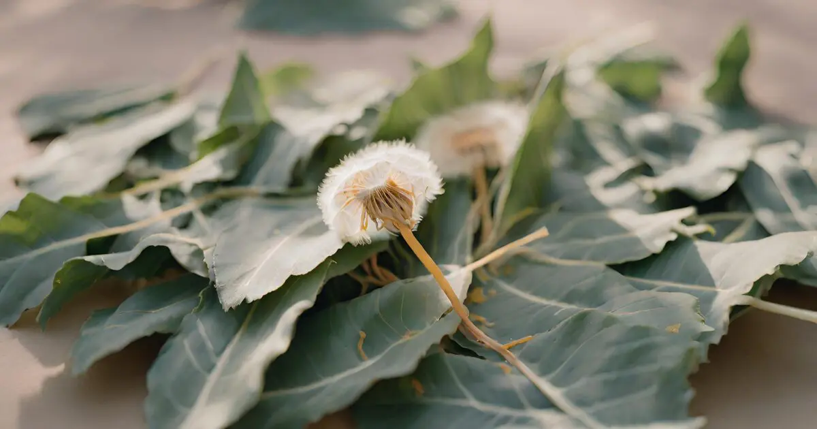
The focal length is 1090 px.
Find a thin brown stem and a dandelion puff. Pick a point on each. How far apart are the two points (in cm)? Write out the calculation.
Thin brown stem: at (483, 203), depth ≈ 42.7 cm
Dandelion puff: at (476, 146), depth ≈ 43.7 cm
Gap across the image ≈ 2.3 cm
Depth gap = 43.7 − 42.7 = 1.0 cm
Distance = √(gap across the image² + depth gap²) = √(2.3² + 1.0²) = 2.5 cm
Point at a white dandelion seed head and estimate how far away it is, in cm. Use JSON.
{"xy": [378, 191], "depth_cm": 36.5}
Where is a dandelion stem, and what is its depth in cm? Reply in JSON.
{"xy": [507, 248], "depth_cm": 39.2}
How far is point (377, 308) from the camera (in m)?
0.368
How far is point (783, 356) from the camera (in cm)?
37.9
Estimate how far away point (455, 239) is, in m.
0.409
